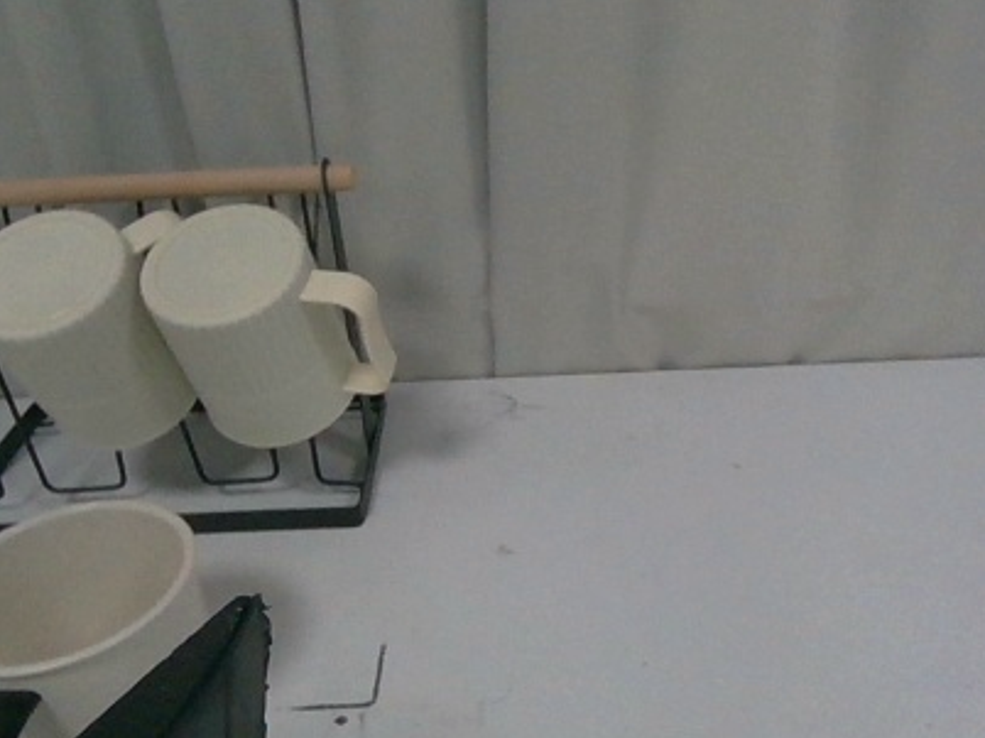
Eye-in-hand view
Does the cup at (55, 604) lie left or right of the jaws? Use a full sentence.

The lateral correction needed for the cup at (55, 604) is to the left.

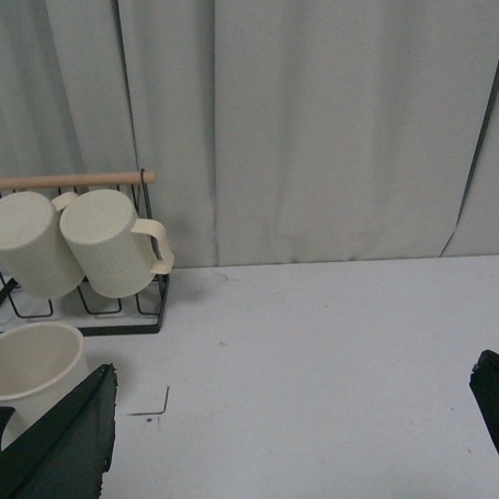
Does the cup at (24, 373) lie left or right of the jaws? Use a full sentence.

The lateral correction needed for the cup at (24, 373) is to the left.

